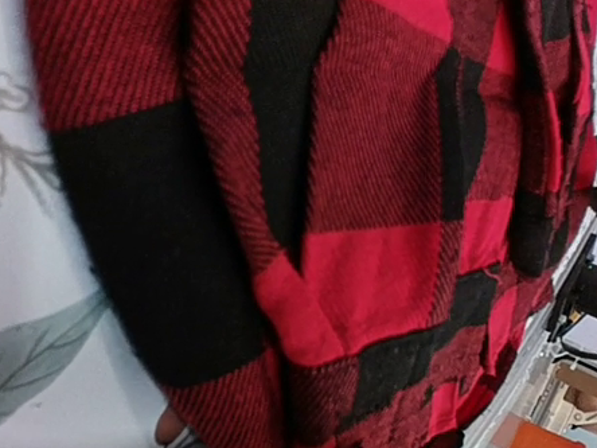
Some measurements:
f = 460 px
* **the point at 578,19 camera range:** 0.144 meters.
* **depth excess of the point at 516,62 over the point at 426,167:** 0.032 meters.
* **the point at 510,437 distance from viewpoint:** 0.635 meters.
* **shallower of the point at 480,19 and the point at 262,371:** The point at 262,371.
* **the point at 385,198 distance from lens:** 0.077 meters.
